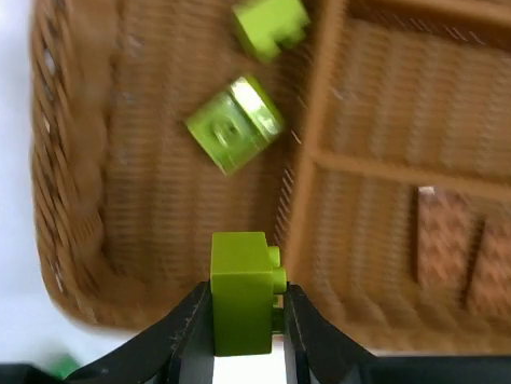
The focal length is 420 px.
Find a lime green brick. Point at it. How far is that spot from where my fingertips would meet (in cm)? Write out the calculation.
Where the fingertips would meet: pixel (250, 291), depth ≈ 14.9 cm
Lime green brick: pixel (240, 284), depth ≈ 13.2 cm
Ahead = object depth - fingertip depth = 13.2 - 14.9 = -1.7 cm
Right of the fingertips ≈ -0.2 cm
Down from the fingertips ≈ -0.4 cm
Distance = √(ahead² + right² + down²) = √((-1.7)² + (-0.2)² + (-0.4)²) = 1.8 cm
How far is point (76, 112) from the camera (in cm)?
20.4
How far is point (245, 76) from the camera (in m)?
0.249
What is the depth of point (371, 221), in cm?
28.3
